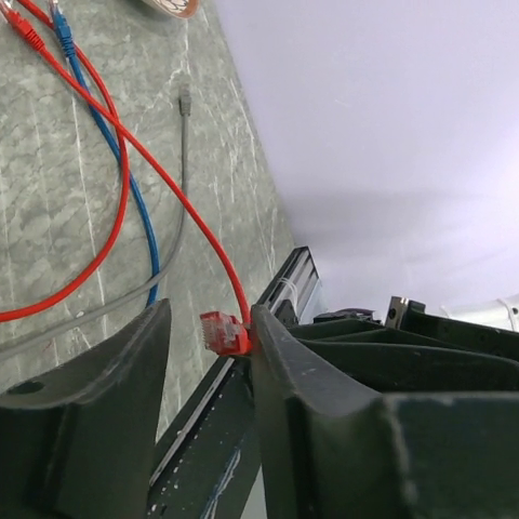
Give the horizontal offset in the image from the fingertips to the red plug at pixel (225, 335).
right: 0.006 meters
